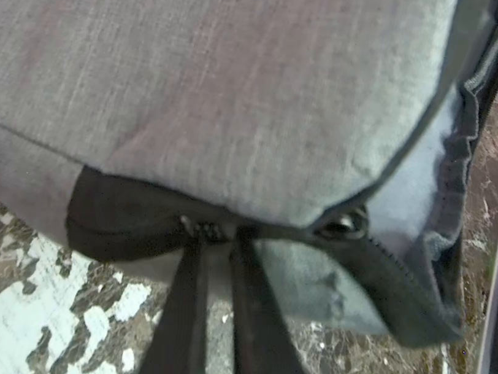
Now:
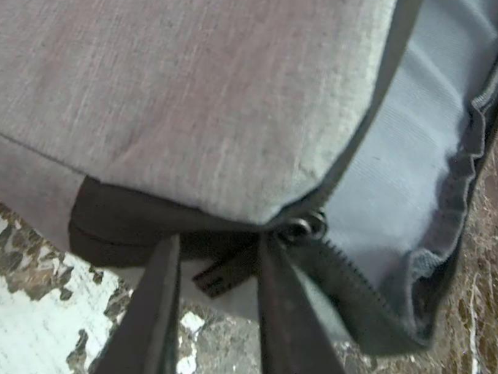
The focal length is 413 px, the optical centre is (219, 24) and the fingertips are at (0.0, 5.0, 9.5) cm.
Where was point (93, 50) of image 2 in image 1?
[90, 23]
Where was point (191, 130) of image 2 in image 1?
[215, 117]
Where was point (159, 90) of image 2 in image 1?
[171, 70]
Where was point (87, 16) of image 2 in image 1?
out of view
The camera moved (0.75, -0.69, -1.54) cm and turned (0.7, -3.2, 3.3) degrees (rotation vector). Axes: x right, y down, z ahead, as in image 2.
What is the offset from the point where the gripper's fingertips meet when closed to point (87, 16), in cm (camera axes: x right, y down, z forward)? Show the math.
Match in image 1: out of view, so can't triangulate
Depth ~ 15.6 cm
Right of the camera = (x - centre x) * depth / focal length = (87 - 219) * 15.6 / 413 = -5.0 cm
Down from the camera = (y - centre y) * depth / focal length = (16 - 24) * 15.6 / 413 = -0.3 cm
Offset = (right, down, depth) - fingertips = (-5.0, -0.3, 15.6) - (0.0, 5.0, 9.5) = (-5.0, -5.3, 6.1) cm
Between the fingers? no
